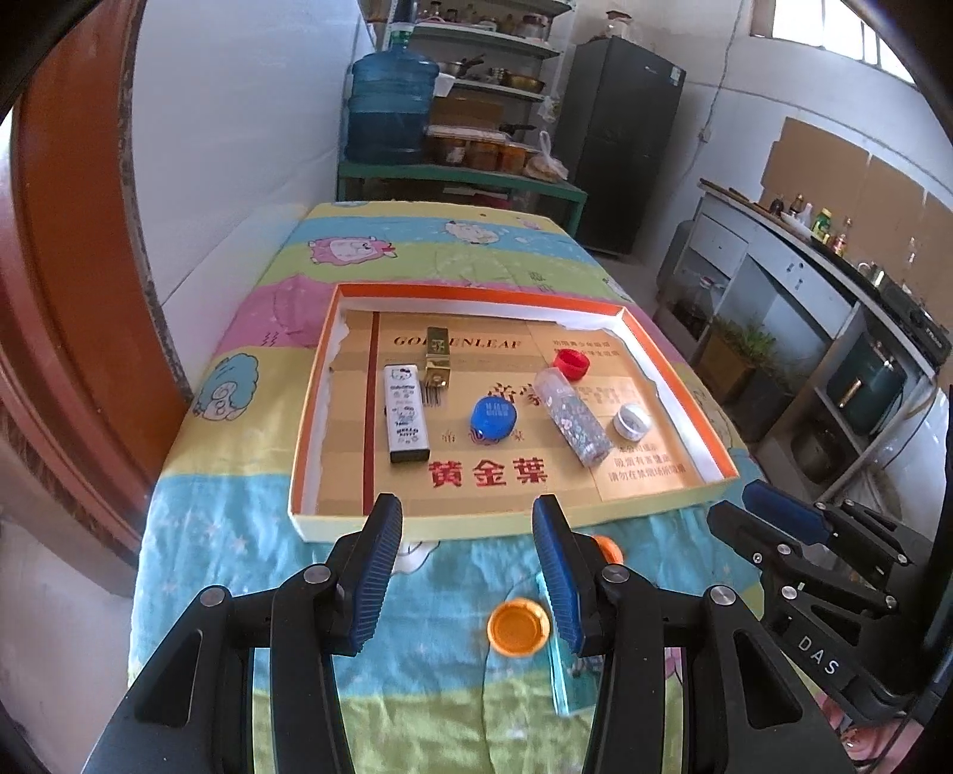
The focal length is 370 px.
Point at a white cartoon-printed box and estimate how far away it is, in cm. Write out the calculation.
Location: (405, 412)
Endpoints: (385, 415), (424, 411)
Size in the image = √((424 − 385)² + (415 − 411)²) = 39 px
Real size ≈ 2.5 cm
Depth = focal length × real size / size in the image = 370 × 2.5 / 39 = 23.7 cm
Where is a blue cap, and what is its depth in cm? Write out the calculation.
Location: (493, 418)
Endpoints: (487, 440), (500, 396)
Size in the image = √((500 − 487)² + (440 − 396)²) = 46 px
Real size ≈ 3.2 cm
Depth = focal length × real size / size in the image = 370 × 3.2 / 46 = 25.7 cm
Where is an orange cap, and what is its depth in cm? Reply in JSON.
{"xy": [519, 627], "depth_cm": 16.0}
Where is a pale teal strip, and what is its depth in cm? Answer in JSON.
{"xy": [560, 667], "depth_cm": 14.3}
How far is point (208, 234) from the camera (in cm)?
23.3
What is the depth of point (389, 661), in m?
0.142
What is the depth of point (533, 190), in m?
1.026
